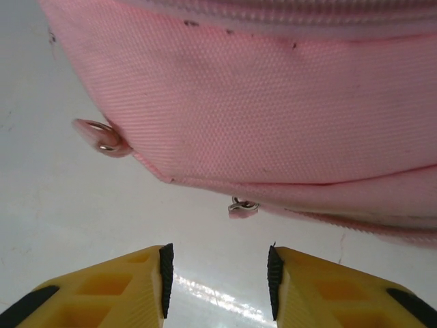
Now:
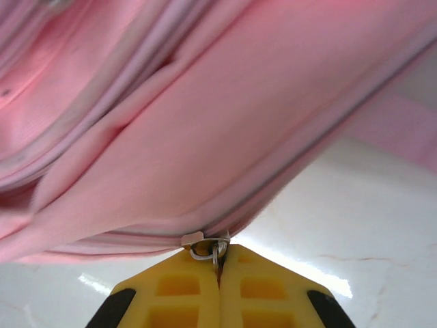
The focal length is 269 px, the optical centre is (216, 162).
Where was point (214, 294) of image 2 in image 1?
on the gripper
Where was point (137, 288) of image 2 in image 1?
on the gripper
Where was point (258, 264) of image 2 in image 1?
on the gripper
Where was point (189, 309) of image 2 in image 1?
on the gripper
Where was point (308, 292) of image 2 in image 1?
on the gripper
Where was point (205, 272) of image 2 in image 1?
on the gripper
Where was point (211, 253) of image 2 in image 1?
on the gripper
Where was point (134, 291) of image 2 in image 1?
on the gripper
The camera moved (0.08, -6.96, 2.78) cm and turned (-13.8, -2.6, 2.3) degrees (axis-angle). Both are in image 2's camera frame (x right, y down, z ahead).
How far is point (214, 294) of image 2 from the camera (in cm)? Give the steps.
In image 1: it moves with the camera, so can't triangulate
Estimated depth: about 6.1 cm
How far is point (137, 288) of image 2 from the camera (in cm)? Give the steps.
In image 1: it moves with the camera, so can't triangulate
Estimated depth: about 6.3 cm
